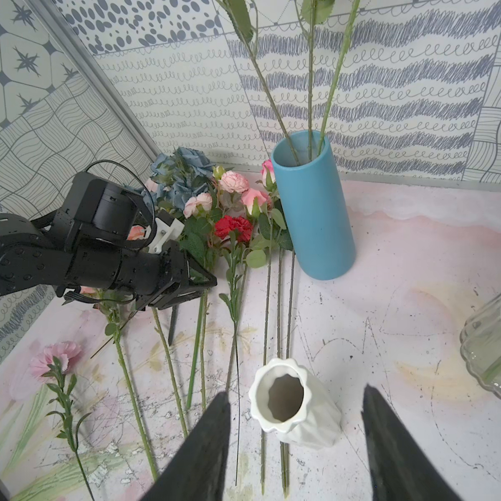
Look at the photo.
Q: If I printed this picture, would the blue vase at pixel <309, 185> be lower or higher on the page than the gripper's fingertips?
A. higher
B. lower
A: A
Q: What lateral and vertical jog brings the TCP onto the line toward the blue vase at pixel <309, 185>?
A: Right by 1.6 centimeters, up by 0.1 centimeters
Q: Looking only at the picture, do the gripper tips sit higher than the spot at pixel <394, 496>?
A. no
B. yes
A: B
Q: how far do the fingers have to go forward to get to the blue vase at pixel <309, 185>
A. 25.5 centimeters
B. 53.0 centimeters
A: A
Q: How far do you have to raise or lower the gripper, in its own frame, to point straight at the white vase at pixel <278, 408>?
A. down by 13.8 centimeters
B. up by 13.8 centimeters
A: A
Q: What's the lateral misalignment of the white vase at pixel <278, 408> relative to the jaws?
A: Left by 1.4 centimeters
